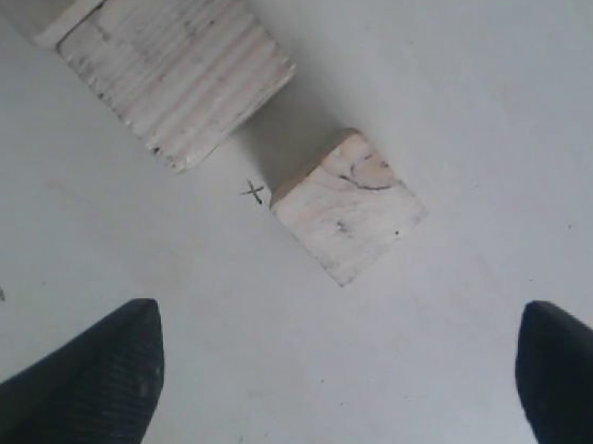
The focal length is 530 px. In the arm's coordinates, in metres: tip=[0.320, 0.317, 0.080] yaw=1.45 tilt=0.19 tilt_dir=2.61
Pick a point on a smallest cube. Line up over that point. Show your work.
Smallest cube: at (349, 203)
Where the gripper would land: (322, 254)
Offset right in the image ≈ 0.009 m
Offset up in the image ≈ 0.018 m
Image right, in the arm's axes = (cos(yaw), sin(yaw)) = (cos(1.45), sin(1.45)) = (0.121, 0.993)
Image up, in the arm's axes = (-sin(yaw), cos(yaw)) = (-0.993, 0.121)
Move = offset right × image right + offset up × image up = 0.009 × (0.121, 0.993) + 0.018 × (-0.993, 0.121) = (-0.017, 0.011) m
New position = tip + move = (0.320, 0.317) + (-0.017, 0.011) = (0.303, 0.328) m
Distance to move = √((-0.017)² + 0.011²) = 0.02025 m
Lined up before moving (within 0.02 m)? 0.02025 ≥ 0.02, so no
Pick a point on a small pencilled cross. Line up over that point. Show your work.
Small pencilled cross: at (252, 191)
Where the gripper would land: (322, 254)
Offset right in the image ≈ -0.026 m
Offset up in the image ≈ 0.015 m
Image right, in the arm's axes = (cos(yaw), sin(yaw)) = (cos(1.45), sin(1.45)) = (0.121, 0.993)
Image up, in the arm's axes = (-sin(yaw), cos(yaw)) = (-0.993, 0.121)
Move = offset right × image right + offset up × image up = -0.026 × (0.121, 0.993) + 0.015 × (-0.993, 0.121) = (-0.018, -0.024) m
New position = tip + move = (0.320, 0.317) + (-0.018, -0.024) = (0.302, 0.293) m
Distance to move = √((-0.018)² + (-0.024)²) = 0.030 m
Lined up before moving (within 0.02 m)? 0.030 ≥ 0.02, so no
